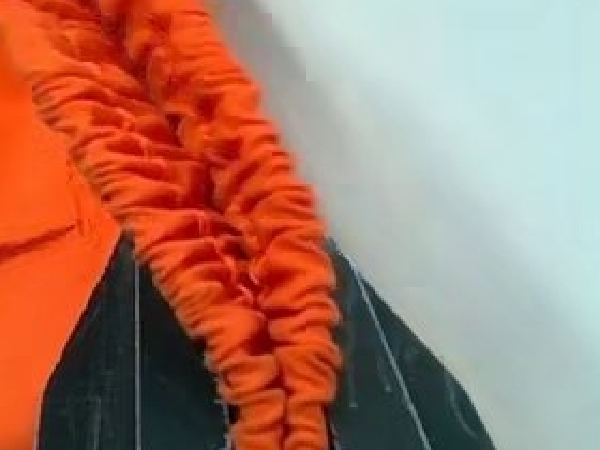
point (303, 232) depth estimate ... 6.9 cm
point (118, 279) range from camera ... 6.7 cm
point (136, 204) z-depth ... 6.8 cm
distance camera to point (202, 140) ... 7.0 cm
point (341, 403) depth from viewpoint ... 6.5 cm
